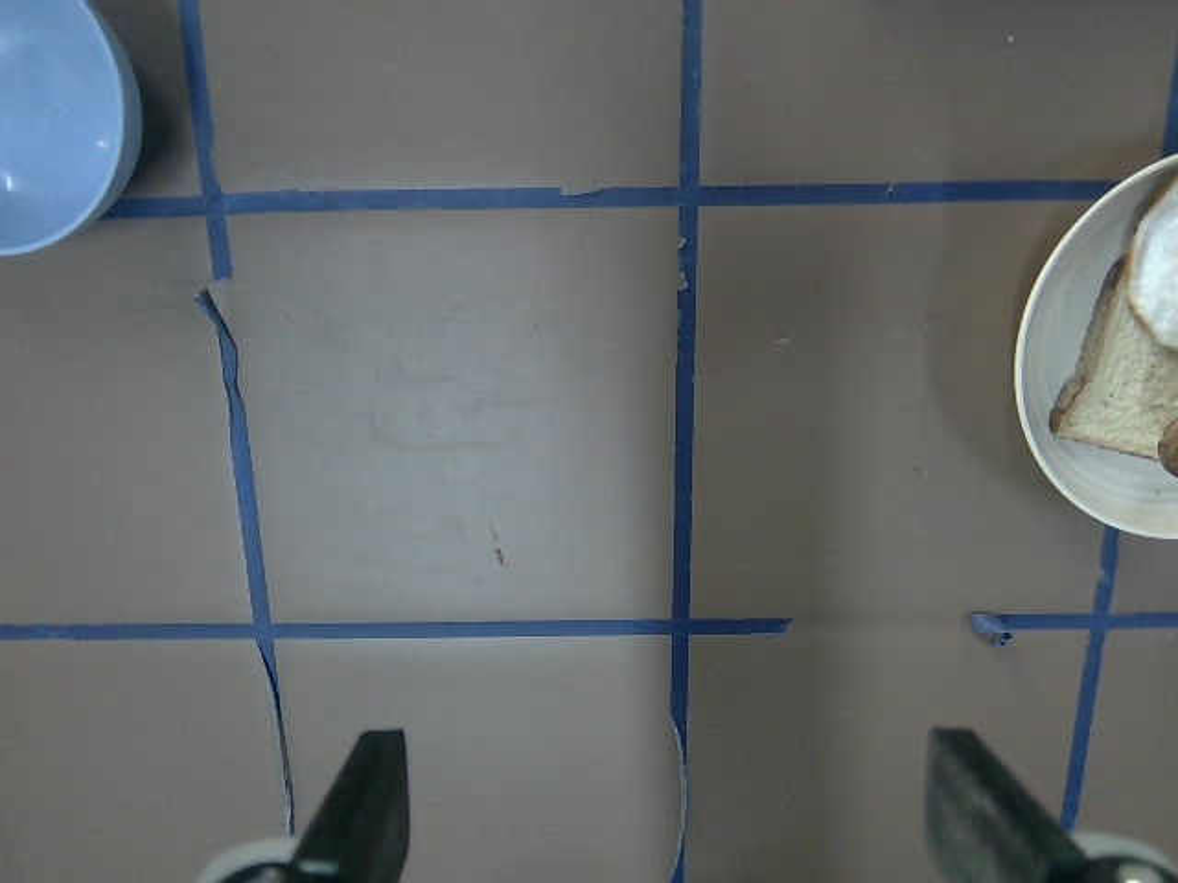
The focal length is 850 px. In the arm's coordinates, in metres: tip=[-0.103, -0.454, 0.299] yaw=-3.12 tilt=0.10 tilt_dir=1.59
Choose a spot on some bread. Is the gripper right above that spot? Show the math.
Bread: pixel (1118, 403)
Where the gripper would land: (620, 430)
Error right in the image ≈ 0.255 m
Error up in the image ≈ 0.011 m
Image right, in the arm's axes = (cos(yaw), sin(yaw)) = (cos(-3.12), sin(-3.12)) = (-1.000, -0.022)
Image up, in the arm's axes = (-sin(yaw), cos(yaw)) = (0.022, -1.000)
Move = error right · image right + error up · image up = 0.255 · (-1.000, -0.022) + 0.011 · (0.022, -1.000) = (-0.255, -0.017) m
Target = tip + move = (-0.103, -0.454) + (-0.255, -0.017) = (-0.358, -0.471) m
Length of the move = √((-0.255)² + (-0.017)²) = 0.256 m
Lined up (within 0.02 m)? 0.256 ≥ 0.02, so no
